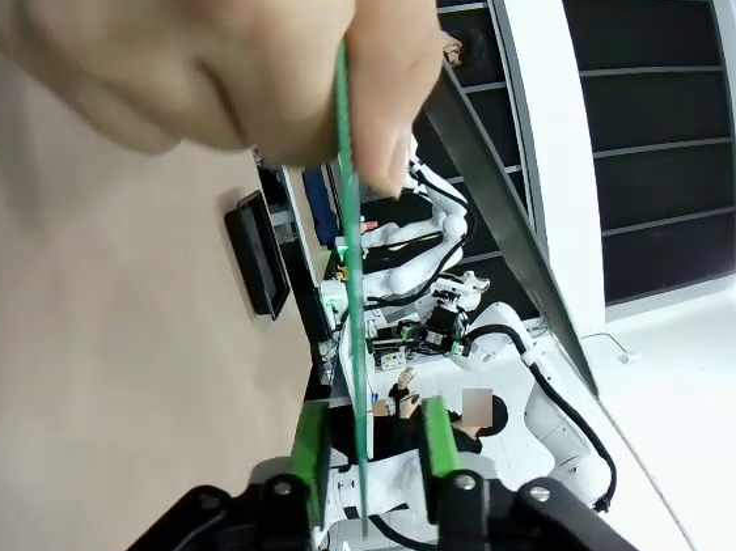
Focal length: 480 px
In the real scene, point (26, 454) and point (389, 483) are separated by 78.2cm, point to point.
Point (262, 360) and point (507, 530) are 63.1cm apart.
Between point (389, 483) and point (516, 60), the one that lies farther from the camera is point (516, 60).
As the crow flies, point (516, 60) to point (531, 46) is 20.2cm.
